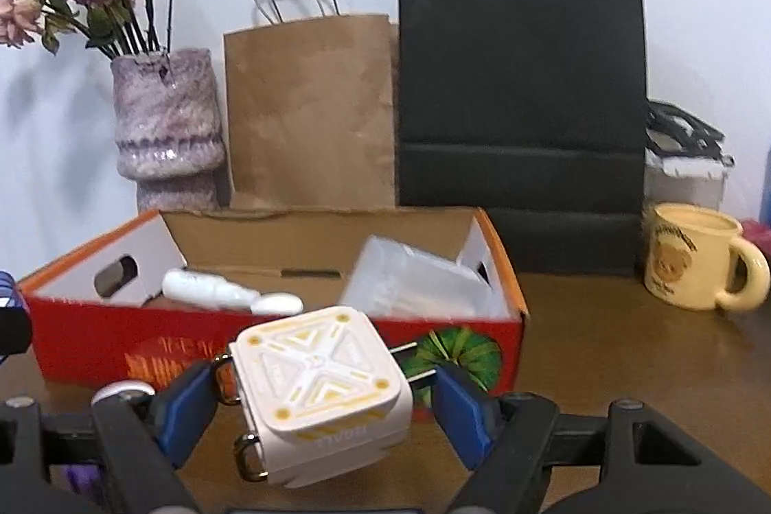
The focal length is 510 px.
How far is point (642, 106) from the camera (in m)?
0.419
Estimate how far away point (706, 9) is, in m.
0.452
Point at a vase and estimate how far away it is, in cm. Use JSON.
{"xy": [169, 143], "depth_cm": 54.9}
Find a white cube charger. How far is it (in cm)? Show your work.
Location: (325, 396)
Edge pixels: (244, 413), (404, 376)
Apparent size = √((404 − 244)² + (413 − 376)²) = 164 px
Actual size ≈ 4.0 cm
Depth = focal length × actual size / apparent size = 510 × 4.0 / 164 = 12.4 cm
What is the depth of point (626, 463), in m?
0.065
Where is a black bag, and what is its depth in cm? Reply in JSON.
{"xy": [520, 96], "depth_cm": 45.5}
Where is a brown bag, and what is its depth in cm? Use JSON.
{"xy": [310, 87], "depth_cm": 55.0}
